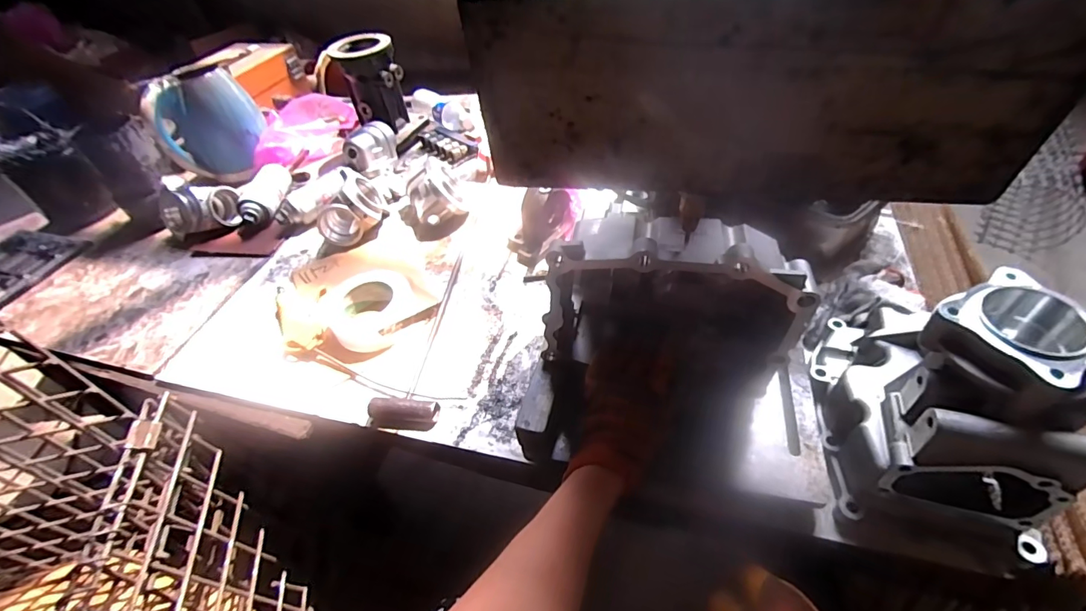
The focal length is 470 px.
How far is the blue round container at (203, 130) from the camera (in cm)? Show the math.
Edges: (145, 117), (264, 117)
Real span ≈ 25.4 cm
Span in pixels = 264 - 145 = 119 px
Distance from the camera = focal length × real span / span in pixels = 470 × 25.4 / 119 = 100.3 cm
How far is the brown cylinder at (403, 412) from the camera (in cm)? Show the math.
Edges: (367, 412), (437, 415)
Real span ≈ 8.5 cm
Span in pixels = √((437 - 367)² + (415 - 412)²) = 70 px
Distance from the camera = focal length × real span / span in pixels = 470 × 8.5 / 70 = 57.1 cm
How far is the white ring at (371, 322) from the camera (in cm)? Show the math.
Edges: (324, 299), (414, 298)
Real span ≈ 12.9 cm
Span in pixels = √((414 - 324)² + (299 - 298)²) = 90 px
Distance from the camera = focal length × real span / span in pixels = 470 × 12.9 / 90 = 67.4 cm
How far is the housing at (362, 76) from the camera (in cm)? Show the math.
Edges: (349, 35), (396, 132)
Real span ≈ 23.2 cm
Span in pixels = √((396 - 349)² + (132 - 35)²) = 108 px
Distance from the camera = focal length × real span / span in pixels = 470 × 23.2 / 108 = 101.0 cm
